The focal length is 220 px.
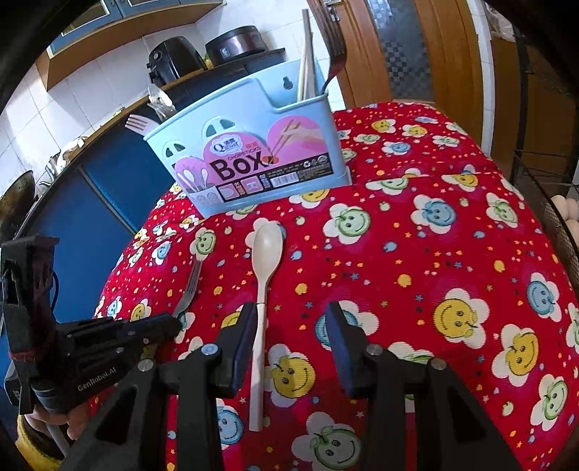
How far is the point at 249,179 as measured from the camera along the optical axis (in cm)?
21.2

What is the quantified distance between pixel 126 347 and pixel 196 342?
0.060m

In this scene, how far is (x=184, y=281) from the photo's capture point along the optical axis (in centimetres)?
21.3

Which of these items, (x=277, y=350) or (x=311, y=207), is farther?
(x=311, y=207)

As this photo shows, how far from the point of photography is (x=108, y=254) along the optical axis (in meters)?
0.490

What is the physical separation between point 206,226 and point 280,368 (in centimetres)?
17.5

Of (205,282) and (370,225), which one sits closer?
(370,225)

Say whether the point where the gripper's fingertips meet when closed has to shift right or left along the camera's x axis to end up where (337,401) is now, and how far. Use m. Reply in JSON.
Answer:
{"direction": "right", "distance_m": 0.025}

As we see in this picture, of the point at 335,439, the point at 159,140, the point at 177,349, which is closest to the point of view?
the point at 335,439

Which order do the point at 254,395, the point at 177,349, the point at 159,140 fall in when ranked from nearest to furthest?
the point at 254,395, the point at 177,349, the point at 159,140

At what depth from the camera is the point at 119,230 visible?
0.514m

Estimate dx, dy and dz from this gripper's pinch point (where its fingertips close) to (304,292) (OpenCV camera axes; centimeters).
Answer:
(0.9, -0.7, 2.7)

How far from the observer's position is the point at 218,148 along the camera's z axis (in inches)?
7.18

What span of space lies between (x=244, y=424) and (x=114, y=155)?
0.698 metres

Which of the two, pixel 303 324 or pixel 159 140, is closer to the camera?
pixel 303 324

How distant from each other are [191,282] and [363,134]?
30.7 centimetres

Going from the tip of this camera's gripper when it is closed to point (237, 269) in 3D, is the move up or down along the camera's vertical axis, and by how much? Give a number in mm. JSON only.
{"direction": "up", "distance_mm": 21}

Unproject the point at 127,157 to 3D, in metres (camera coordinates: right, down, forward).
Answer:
(-0.482, -0.278, 0.481)

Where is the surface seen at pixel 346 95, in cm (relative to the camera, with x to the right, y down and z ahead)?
(33.9, -93.8, 105.9)

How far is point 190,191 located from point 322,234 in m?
0.163

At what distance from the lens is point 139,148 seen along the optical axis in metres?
0.508

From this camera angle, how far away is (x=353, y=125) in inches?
12.32

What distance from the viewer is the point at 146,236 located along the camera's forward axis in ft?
1.081

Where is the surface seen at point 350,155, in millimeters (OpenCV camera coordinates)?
(79, -127, 265)

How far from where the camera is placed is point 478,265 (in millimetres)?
110

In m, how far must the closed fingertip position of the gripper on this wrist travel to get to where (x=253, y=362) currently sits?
0.043

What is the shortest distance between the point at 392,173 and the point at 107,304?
41.9 cm
